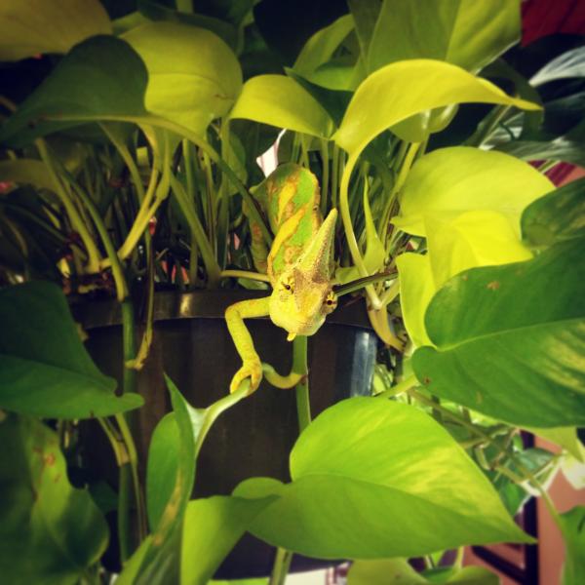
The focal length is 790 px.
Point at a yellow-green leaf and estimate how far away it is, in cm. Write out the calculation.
Position in the image: (411, 98)
Endpoints: (345, 114), (538, 106)
Apparent size = √((538 − 345)² + (114 − 106)²) = 193 px
Physical size ≈ 9.8 cm
Depth = focal length × physical size / apparent size = 790 × 9.8 / 193 = 40.1 cm
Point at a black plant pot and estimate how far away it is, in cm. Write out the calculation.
Position in the image: (210, 378)
Endpoints: (75, 311), (368, 393)
Apparent size = √((368 − 75)² + (393 − 311)²) = 304 px
Physical size ≈ 19.2 cm
Depth = focal length × physical size / apparent size = 790 × 19.2 / 304 = 49.9 cm
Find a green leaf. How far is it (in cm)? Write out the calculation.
Position in the image: (377, 488)
Endpoints: (240, 486), (494, 491)
Apparent size = √((494 − 240)² + (491 − 486)²) = 254 px
Physical size ≈ 12.9 cm
Depth = focal length × physical size / apparent size = 790 × 12.9 / 254 = 40.1 cm
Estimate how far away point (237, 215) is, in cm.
58.6
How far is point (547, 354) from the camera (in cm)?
39.3
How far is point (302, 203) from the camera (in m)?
0.52
